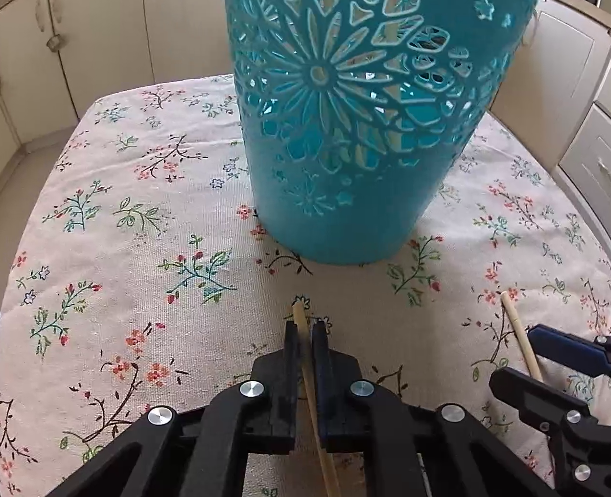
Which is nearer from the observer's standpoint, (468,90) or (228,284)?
(468,90)

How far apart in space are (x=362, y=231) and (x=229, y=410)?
0.304ft

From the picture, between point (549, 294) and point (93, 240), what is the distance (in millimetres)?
303

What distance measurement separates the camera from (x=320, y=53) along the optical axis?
67 mm

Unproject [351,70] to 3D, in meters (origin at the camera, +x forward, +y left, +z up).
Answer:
(0.068, -0.013, 0.048)

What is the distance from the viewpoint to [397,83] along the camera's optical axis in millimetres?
69

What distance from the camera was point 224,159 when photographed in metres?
0.20

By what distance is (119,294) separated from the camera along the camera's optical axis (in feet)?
0.42

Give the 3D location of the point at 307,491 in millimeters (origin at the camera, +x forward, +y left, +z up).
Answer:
(87, -1, -95)

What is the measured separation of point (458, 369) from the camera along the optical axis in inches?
4.87

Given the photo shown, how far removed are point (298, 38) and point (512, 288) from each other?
0.598ft

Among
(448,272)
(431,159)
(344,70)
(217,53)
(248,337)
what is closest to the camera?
(344,70)

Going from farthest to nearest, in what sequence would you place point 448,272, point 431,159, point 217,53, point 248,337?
point 217,53 > point 448,272 > point 248,337 > point 431,159

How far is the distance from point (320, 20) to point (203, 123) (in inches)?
7.64

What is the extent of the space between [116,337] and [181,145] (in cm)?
15.0

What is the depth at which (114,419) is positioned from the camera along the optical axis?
0.303 ft

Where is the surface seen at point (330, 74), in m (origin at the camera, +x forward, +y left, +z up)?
(0.071, -0.007, 0.048)

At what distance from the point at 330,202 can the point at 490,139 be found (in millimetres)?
270

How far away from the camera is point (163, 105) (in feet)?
0.78

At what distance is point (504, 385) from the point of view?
0.340 feet

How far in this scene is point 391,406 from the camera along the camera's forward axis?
7.0cm

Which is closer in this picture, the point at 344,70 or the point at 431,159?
the point at 344,70

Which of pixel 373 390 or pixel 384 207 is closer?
pixel 373 390
